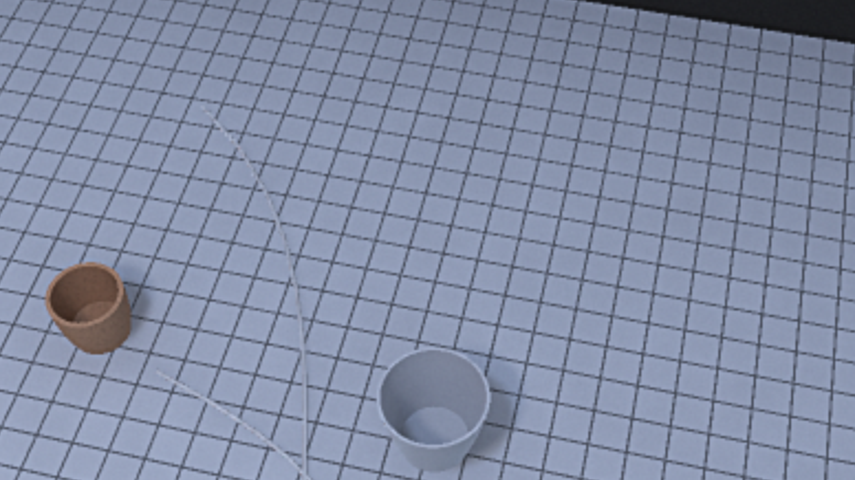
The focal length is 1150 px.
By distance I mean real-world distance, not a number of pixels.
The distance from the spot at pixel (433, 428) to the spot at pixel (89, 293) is 31.6 centimetres.
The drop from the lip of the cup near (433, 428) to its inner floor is 6.9 centimetres.
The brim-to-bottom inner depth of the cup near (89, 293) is 4.7 centimetres.
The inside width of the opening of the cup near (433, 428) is 8.0 centimetres.
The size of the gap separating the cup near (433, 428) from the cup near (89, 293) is 22.9 centimetres.
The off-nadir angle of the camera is 36 degrees.
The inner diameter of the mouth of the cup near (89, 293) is 5.5 centimetres.
